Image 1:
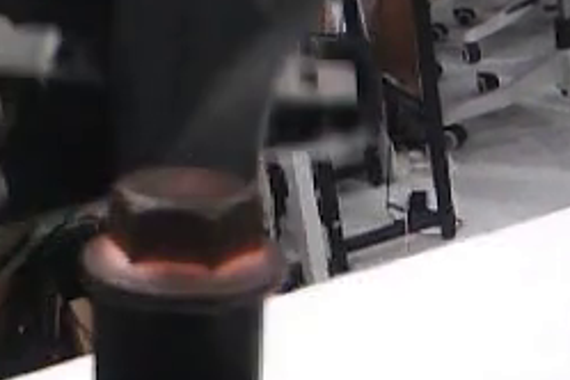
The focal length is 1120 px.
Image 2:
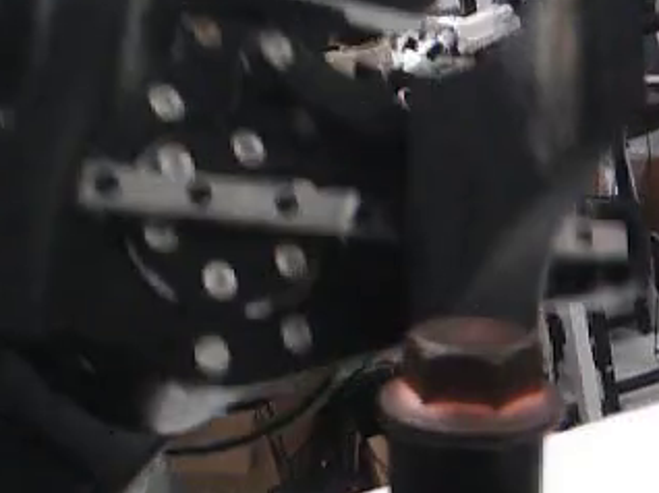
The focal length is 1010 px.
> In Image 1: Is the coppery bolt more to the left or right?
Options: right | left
left
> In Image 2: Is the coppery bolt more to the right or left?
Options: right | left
right
